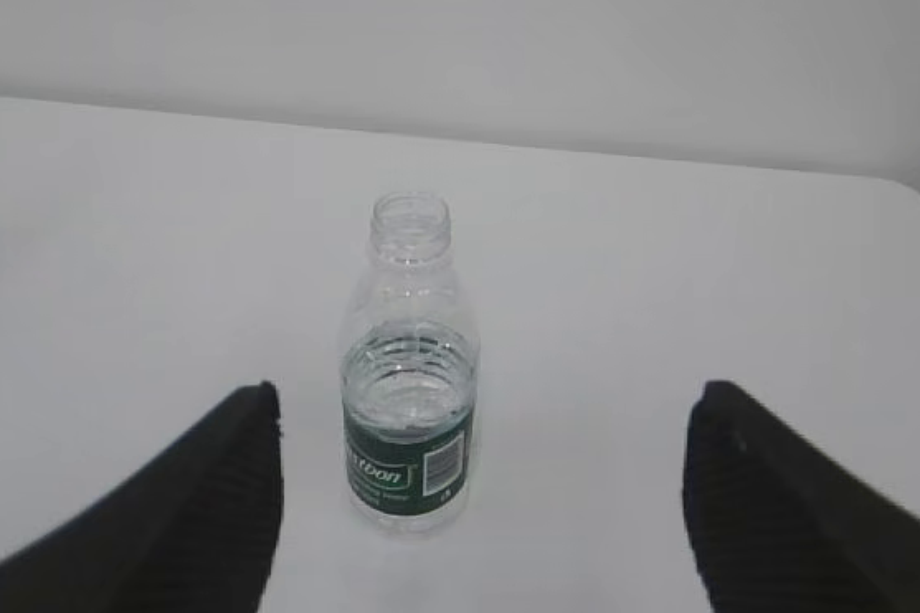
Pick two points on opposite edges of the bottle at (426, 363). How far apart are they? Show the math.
Physical size ≈ 5.6 cm
Edges: (341, 363), (476, 363)
Apparent size = 476 − 341 = 135 px
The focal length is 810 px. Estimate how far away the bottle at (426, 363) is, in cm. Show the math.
Depth = focal length × physical size / apparent size = 810 × 5.6 / 135 = 33.6 cm
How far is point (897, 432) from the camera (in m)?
0.451
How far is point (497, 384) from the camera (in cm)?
46.3
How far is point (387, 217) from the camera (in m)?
0.311
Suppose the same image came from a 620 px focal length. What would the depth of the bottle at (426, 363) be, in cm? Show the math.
Depth = focal length × physical size / apparent size = 620 × 5.6 / 135 = 25.7 cm
